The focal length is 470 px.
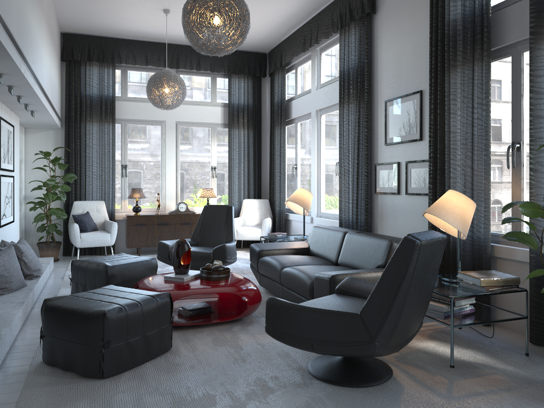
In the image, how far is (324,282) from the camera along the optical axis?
3329 millimetres

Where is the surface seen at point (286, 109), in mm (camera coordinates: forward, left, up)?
(7494, -233, 1209)

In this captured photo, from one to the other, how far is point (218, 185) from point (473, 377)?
5761mm

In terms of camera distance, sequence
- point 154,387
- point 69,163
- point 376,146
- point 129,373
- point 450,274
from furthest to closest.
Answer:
point 69,163 > point 376,146 > point 450,274 > point 129,373 > point 154,387

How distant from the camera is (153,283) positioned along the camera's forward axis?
3.62 m

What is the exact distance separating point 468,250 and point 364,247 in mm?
816

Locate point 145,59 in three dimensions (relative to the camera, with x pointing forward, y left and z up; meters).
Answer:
(7.28, 1.95, 1.94)

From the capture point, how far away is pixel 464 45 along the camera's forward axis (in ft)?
12.1

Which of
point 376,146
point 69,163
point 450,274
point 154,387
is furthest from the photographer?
point 69,163

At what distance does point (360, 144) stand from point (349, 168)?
37cm

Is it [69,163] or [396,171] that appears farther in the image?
[69,163]

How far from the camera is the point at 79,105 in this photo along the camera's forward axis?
6988 mm

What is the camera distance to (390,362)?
9.15 ft

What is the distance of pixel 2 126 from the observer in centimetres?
471

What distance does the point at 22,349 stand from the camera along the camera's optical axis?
119 inches

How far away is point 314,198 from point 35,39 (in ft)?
12.6

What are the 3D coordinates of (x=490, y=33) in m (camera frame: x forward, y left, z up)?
(3.47, -1.61, 1.12)

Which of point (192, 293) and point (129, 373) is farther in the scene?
point (192, 293)

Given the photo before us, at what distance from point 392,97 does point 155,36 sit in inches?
160

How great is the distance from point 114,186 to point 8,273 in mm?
3297

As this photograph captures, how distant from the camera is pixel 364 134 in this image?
5.19 meters

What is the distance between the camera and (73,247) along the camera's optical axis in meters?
6.75

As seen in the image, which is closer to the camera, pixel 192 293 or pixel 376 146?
pixel 192 293
